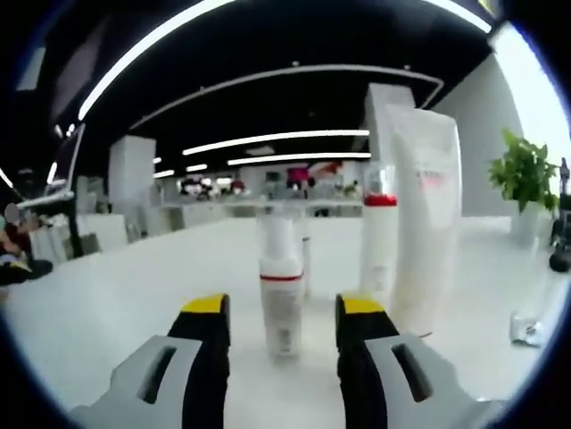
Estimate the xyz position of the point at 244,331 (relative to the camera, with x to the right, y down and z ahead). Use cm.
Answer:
(-3.9, 11.9, 16.3)

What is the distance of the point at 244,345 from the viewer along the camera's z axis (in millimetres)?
141

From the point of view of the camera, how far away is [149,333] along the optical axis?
0.130 m

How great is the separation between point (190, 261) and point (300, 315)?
322 millimetres

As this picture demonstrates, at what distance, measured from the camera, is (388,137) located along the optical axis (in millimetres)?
2174

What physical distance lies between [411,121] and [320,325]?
19.5 centimetres

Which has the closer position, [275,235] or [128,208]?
[275,235]

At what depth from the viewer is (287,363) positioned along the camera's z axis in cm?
12.0

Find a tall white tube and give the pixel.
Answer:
[428, 214]

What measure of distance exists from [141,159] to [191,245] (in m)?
4.585

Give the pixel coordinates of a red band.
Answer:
(281, 278)

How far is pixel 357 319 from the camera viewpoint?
75mm

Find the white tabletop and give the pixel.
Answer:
[107, 313]

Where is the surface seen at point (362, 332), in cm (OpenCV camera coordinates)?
(3.4, 5.1, 6.4)

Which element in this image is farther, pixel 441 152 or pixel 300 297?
pixel 300 297

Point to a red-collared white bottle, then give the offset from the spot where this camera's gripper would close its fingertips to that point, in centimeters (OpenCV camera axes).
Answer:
(380, 237), offset (9.3, -3.0, 5.7)

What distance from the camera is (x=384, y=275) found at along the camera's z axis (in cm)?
18.7

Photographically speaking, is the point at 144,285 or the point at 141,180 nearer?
the point at 144,285

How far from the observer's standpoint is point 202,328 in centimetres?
6.4

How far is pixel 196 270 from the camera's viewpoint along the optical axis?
12.54 inches

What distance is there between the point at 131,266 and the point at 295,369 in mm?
382
